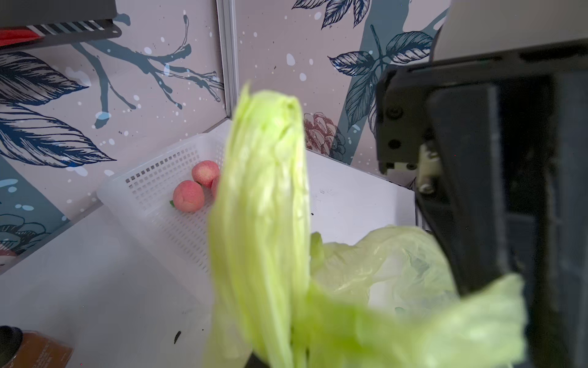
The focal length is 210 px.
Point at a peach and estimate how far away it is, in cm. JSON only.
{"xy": [205, 171], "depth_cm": 49.7}
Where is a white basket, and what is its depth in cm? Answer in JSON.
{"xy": [135, 192], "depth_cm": 43.3}
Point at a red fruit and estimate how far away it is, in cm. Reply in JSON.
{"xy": [188, 193], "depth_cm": 44.7}
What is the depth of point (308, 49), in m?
0.619
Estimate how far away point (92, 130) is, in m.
0.463
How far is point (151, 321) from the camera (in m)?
0.337
